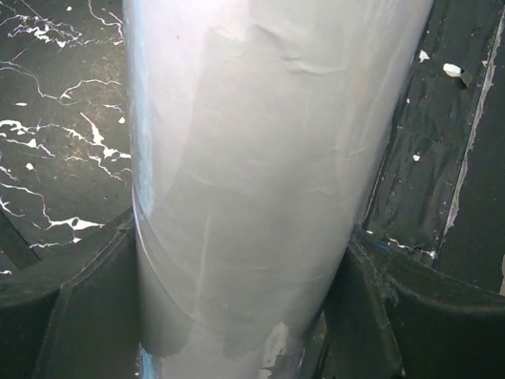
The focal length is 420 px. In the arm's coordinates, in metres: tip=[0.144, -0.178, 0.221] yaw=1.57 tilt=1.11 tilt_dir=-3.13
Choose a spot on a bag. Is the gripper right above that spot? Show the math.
Bag: pixel (263, 148)
Going straight down, the gripper lands at: (233, 210)
Error right in the picture ≈ 0.007 m
Error up in the picture ≈ 0.002 m
Picture right, in the arm's axes = (cos(yaw), sin(yaw)) = (cos(1.57), sin(1.57)) = (0.001, 1.000)
Picture up, in the arm's axes = (-sin(yaw), cos(yaw)) = (-1.000, 0.001)
Move = error right * picture right + error up * picture up = 0.007 * (0.001, 1.000) + 0.002 * (-1.000, 0.001) = (-0.002, 0.007) m
New position = tip + move = (0.144, -0.178) + (-0.002, 0.007) = (0.142, -0.171) m
Length of the move = sqrt((-0.002)^2 + 0.007^2) = 0.007 m
Lined up (within 0.02 m)? 0.007 < 0.02, so yes
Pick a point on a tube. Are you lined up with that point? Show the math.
Tube: pixel (272, 100)
Going straight down, the gripper lands at: (233, 210)
Error right in the picture ≈ 0.009 m
Error up in the picture ≈ 0.009 m
Picture right, in the arm's axes = (cos(yaw), sin(yaw)) = (cos(1.57), sin(1.57)) = (0.001, 1.000)
Picture up, in the arm's axes = (-sin(yaw), cos(yaw)) = (-1.000, 0.001)
Move = error right * picture right + error up * picture up = 0.009 * (0.001, 1.000) + 0.009 * (-1.000, 0.001) = (-0.009, 0.009) m
New position = tip + move = (0.144, -0.178) + (-0.009, 0.009) = (0.135, -0.169) m
Length of the move = sqrt((-0.009)^2 + 0.009^2) = 0.013 m
Lined up (within 0.02 m)? 0.013 < 0.02, so yes
